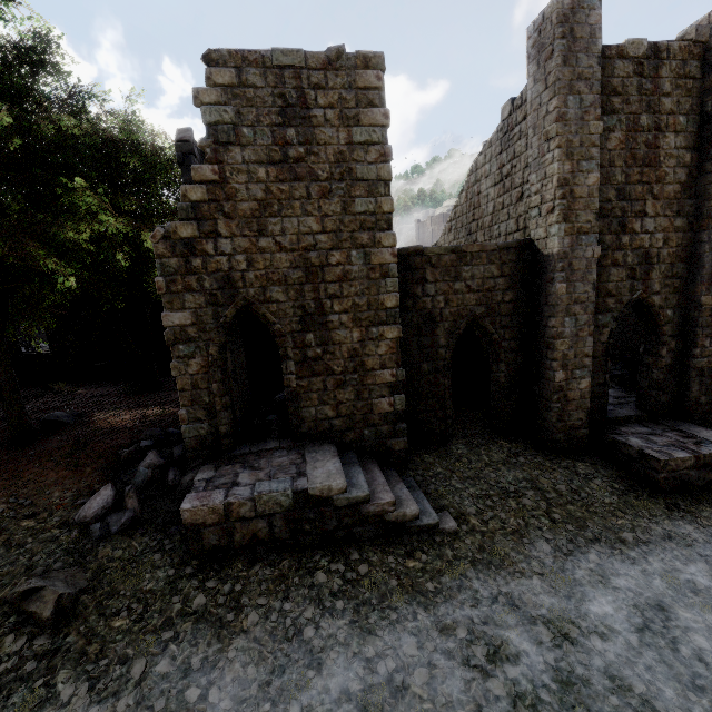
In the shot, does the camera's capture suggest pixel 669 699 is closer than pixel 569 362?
Yes

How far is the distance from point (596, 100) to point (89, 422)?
19.0 m

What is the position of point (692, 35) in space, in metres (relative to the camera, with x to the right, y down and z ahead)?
(9.63, -9.18, 10.19)

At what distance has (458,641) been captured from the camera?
6.22 metres

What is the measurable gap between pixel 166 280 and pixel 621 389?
17671 millimetres

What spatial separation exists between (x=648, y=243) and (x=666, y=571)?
9.15m

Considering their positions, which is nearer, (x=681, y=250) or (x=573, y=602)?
(x=573, y=602)

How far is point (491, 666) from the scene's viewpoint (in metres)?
5.83

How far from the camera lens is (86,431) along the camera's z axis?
39.4 feet

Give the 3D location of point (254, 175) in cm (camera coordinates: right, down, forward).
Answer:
(-247, -439, 865)

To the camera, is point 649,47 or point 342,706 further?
point 649,47

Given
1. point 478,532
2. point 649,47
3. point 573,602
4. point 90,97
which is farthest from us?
point 90,97

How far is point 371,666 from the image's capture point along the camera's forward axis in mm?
5766

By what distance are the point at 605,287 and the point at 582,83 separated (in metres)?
5.67

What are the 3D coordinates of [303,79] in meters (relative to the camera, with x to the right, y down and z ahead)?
(-1.26, -6.61, 8.51)

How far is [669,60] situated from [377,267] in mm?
10413

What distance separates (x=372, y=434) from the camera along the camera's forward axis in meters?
10.3

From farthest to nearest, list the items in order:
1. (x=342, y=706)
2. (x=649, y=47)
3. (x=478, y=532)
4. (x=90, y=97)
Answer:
(x=90, y=97) > (x=649, y=47) > (x=478, y=532) > (x=342, y=706)

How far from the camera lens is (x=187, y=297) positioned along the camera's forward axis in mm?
8820

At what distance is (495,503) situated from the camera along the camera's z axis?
9.35m

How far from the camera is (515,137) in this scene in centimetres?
1191

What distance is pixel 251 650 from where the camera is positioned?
598cm

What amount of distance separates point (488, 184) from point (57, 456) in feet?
56.6
